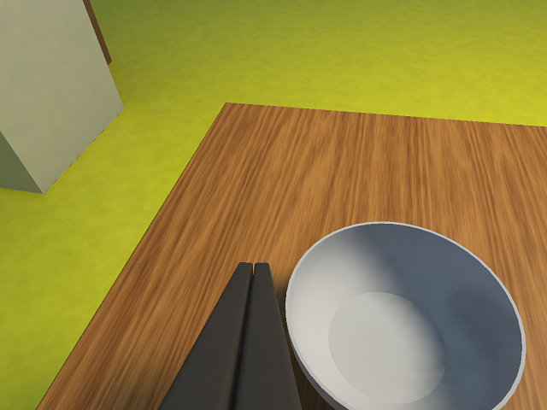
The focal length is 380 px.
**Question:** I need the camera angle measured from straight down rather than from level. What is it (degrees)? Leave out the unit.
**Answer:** 45

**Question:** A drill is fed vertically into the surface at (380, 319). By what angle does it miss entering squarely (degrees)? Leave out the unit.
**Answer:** 0

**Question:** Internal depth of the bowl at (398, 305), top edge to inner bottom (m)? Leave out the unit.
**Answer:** 0.038

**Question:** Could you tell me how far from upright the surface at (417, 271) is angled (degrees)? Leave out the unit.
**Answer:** 38

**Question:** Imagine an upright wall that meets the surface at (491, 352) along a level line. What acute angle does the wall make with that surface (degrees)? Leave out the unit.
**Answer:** 29

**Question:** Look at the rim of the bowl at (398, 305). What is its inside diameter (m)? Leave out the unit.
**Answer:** 0.101

